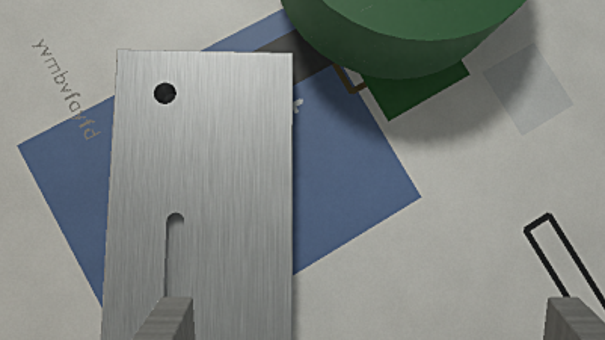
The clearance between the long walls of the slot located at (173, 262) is 0.7 centimeters.
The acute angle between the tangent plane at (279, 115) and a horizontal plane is 0 deg.
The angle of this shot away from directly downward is 7 deg.
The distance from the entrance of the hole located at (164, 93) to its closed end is 1.6 centimeters.
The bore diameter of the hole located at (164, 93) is 0.9 centimeters.
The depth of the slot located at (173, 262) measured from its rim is 0.5 centimeters.
